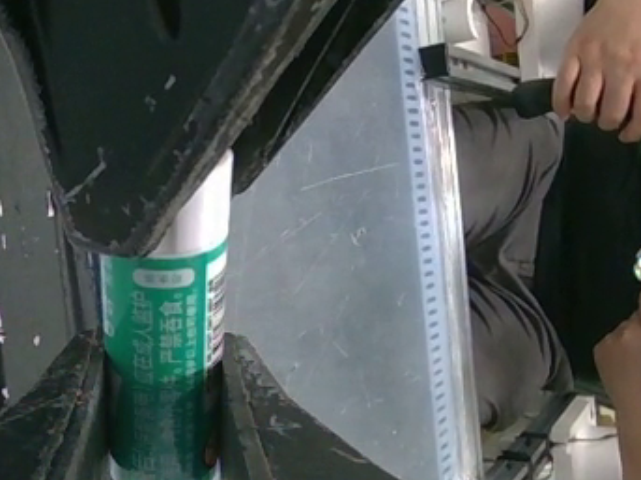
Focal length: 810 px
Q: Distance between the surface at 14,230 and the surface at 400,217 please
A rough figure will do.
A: 41 cm.
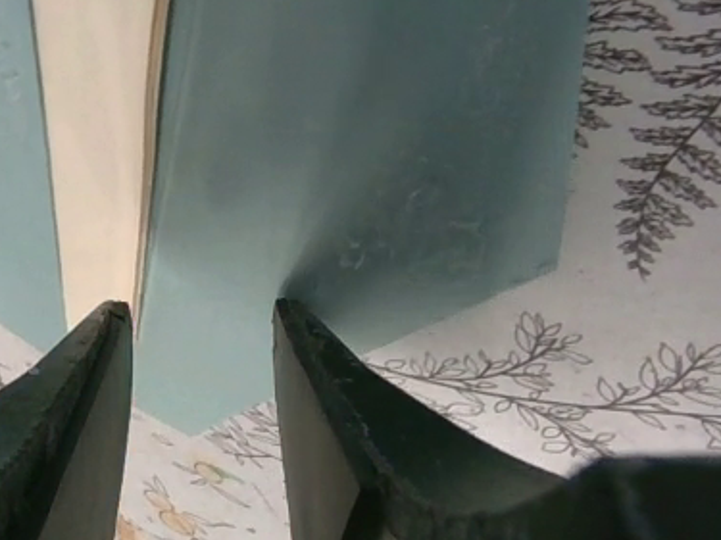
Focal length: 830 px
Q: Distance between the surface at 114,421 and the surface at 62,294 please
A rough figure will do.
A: 7 cm.
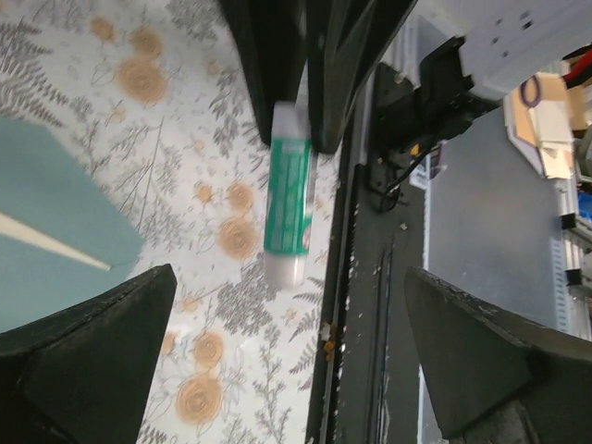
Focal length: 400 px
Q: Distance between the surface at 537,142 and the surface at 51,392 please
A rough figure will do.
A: 89 cm.
